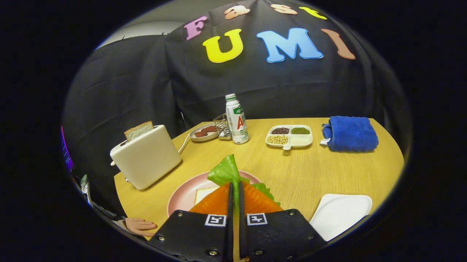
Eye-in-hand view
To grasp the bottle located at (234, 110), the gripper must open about 0.06 m.
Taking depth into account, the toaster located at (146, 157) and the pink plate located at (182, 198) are 0.18 m apart.
